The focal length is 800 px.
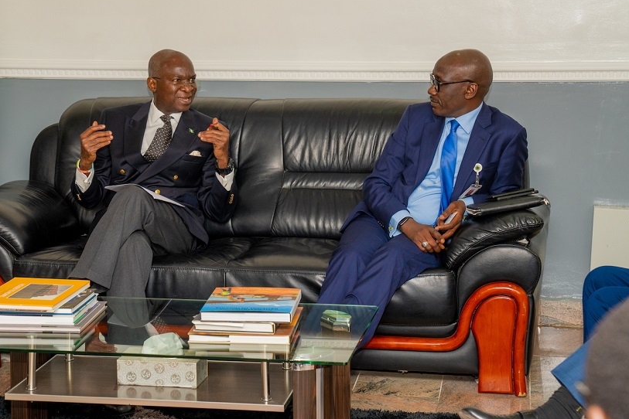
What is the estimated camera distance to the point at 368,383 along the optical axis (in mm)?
2958

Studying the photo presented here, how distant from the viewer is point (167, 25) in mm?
3866

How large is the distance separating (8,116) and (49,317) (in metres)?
2.17

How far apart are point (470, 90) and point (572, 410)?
1.39m

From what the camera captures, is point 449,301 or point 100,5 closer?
point 449,301

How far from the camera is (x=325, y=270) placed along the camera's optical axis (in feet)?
9.65

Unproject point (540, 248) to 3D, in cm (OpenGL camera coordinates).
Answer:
(82, -14, -295)

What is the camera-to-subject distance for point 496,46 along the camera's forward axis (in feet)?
12.1

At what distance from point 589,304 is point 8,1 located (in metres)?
3.05

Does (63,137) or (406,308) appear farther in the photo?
(63,137)

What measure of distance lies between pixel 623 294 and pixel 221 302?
1.19 metres

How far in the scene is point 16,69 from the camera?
13.0 feet

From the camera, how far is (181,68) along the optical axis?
3.26 metres

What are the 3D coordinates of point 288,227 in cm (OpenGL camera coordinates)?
(-11, -8, -343)

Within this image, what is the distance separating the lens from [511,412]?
2.72 m

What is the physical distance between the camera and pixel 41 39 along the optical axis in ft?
12.9

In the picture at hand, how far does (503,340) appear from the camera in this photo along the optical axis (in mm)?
2844

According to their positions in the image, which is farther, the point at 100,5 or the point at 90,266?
the point at 100,5

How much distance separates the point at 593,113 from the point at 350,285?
5.12 feet

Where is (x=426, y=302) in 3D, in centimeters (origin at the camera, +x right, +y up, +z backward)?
(39, -33, -285)

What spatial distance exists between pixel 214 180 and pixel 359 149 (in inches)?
25.3
